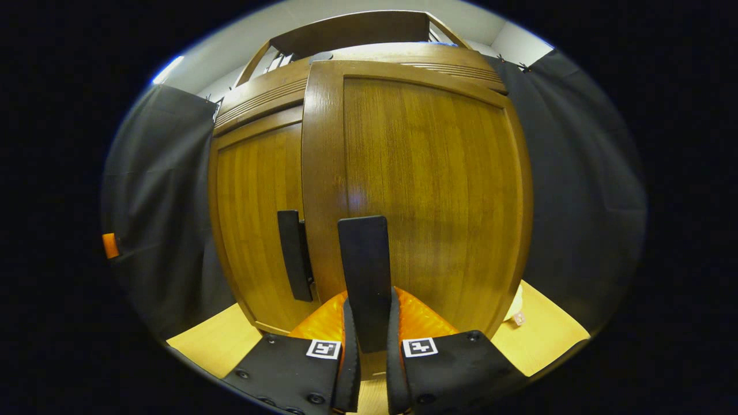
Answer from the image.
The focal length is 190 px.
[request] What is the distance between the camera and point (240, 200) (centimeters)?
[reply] 27.1 centimetres
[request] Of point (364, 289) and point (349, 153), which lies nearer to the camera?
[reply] point (364, 289)
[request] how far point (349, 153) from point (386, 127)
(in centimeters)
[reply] 5.1 centimetres
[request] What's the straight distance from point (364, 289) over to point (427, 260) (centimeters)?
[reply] 9.9 centimetres
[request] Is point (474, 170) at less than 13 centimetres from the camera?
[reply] nope
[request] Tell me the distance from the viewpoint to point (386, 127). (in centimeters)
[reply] 17.5 centimetres
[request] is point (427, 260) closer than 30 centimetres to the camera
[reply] yep
